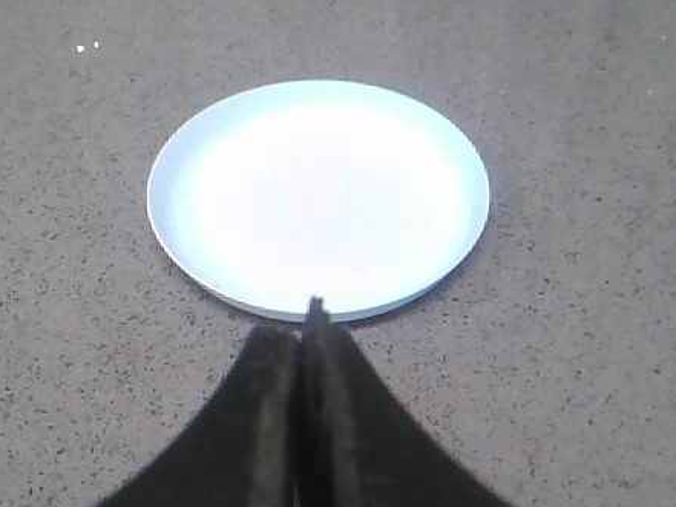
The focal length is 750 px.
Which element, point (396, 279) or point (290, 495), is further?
point (396, 279)

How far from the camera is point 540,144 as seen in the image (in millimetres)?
458

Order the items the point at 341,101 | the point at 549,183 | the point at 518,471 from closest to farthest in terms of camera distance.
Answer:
1. the point at 518,471
2. the point at 549,183
3. the point at 341,101

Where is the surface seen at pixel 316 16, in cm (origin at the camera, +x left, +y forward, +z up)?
(1.6, 56.0, 18.0)

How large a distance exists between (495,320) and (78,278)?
0.690 ft

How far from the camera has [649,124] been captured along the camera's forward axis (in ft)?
1.541

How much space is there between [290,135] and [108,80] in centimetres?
14.2

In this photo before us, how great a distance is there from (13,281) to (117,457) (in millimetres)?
120

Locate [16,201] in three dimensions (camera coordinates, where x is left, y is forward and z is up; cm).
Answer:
(18.3, 42.0, 3.0)

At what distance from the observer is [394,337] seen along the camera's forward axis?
14.25 inches

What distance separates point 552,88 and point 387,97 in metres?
0.117

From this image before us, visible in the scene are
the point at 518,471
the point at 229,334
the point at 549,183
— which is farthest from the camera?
the point at 549,183

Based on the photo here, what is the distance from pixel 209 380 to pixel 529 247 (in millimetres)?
180

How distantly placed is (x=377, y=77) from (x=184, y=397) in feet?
0.878

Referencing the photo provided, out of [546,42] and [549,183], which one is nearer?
[549,183]

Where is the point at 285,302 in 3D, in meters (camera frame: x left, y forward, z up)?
(0.026, 0.371, -0.024)

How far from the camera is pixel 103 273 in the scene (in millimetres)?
386

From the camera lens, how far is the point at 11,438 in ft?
1.058

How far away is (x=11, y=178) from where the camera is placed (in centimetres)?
43.3

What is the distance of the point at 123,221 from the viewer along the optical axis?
412 mm

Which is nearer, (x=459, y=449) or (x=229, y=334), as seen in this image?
(x=459, y=449)

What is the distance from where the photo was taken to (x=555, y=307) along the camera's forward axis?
374 millimetres

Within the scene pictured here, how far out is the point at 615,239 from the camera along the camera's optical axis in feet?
1.323
